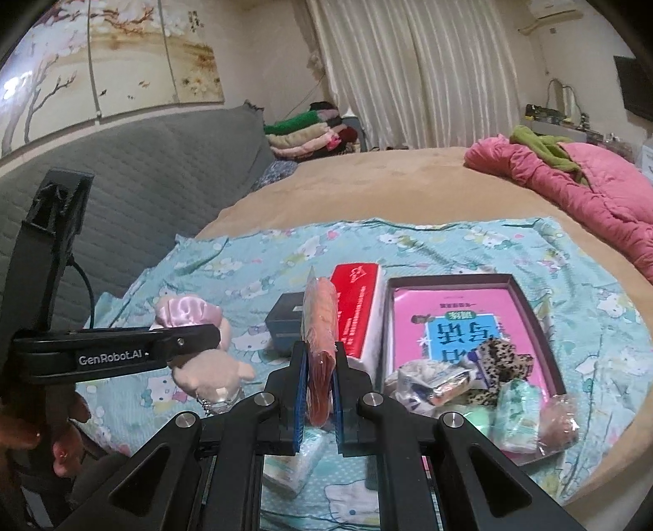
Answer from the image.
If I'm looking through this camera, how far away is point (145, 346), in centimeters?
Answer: 9.7 cm or so.
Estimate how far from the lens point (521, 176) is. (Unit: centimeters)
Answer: 74.2 cm or so.
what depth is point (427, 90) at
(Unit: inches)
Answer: 84.9 in or so.
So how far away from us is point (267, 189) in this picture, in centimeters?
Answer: It's 127.2 cm away.
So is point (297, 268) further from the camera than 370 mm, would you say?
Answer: yes
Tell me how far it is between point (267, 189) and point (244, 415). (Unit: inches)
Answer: Close to 51.8 in.
